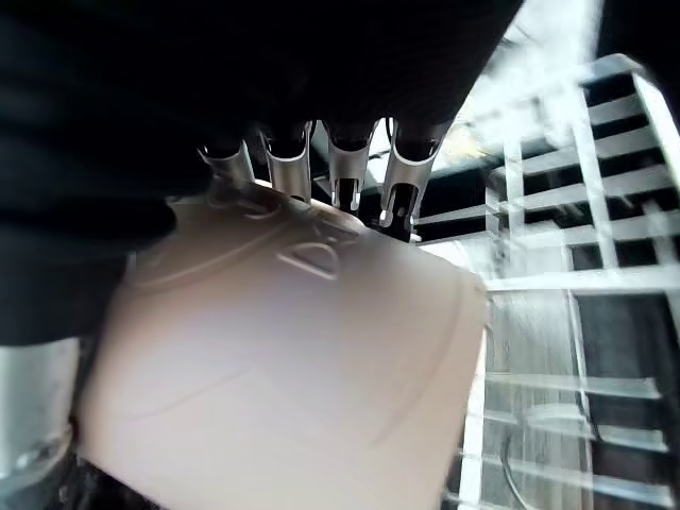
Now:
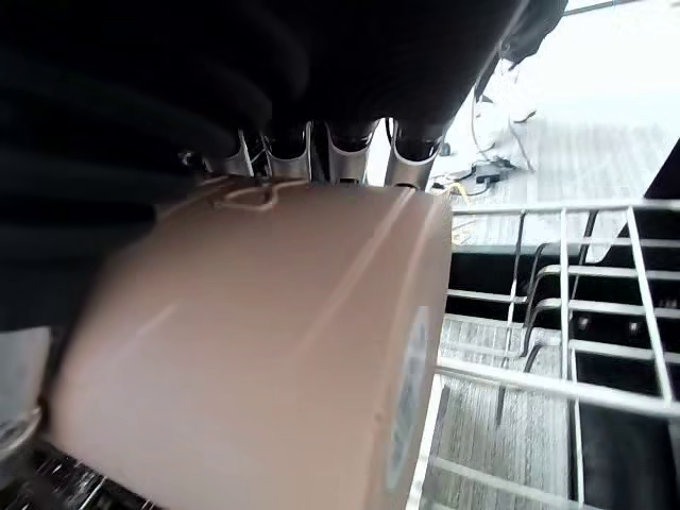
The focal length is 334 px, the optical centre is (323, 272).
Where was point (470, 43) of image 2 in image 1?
on the gripper
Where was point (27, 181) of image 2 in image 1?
on the gripper
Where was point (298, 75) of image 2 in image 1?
on the gripper
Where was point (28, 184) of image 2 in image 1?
on the gripper
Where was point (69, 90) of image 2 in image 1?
on the gripper
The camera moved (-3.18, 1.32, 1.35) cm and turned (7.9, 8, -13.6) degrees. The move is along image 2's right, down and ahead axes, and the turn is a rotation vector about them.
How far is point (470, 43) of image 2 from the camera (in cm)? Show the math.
Match in image 1: it moves with the camera, so can't triangulate
Depth ≈ 5.7 cm
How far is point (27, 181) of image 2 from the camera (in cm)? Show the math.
Match in image 1: it moves with the camera, so can't triangulate
Depth ≈ 5.0 cm
